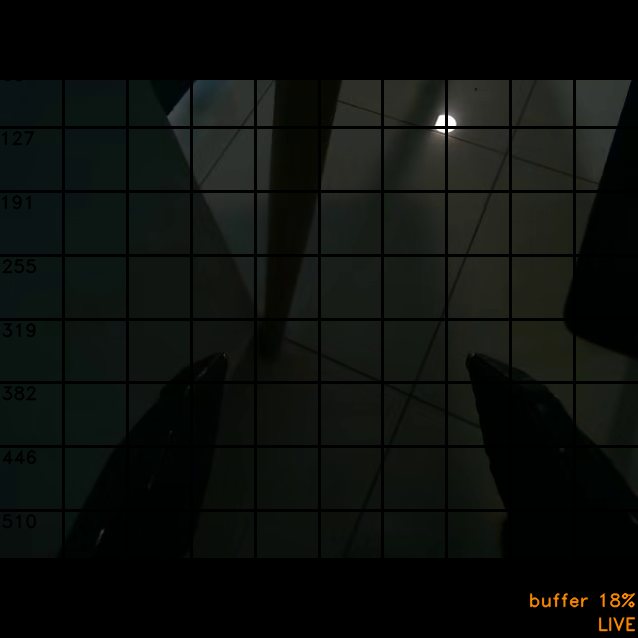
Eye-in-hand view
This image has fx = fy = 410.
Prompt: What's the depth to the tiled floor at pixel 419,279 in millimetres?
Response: 813

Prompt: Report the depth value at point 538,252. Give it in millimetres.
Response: 826

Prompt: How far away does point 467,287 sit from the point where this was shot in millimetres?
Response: 805

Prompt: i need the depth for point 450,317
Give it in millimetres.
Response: 784

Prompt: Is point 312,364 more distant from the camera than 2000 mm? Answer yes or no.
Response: No.

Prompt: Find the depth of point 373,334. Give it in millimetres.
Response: 776

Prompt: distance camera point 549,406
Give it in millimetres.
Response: 81

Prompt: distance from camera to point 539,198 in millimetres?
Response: 865

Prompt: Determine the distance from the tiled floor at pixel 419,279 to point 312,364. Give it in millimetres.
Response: 272

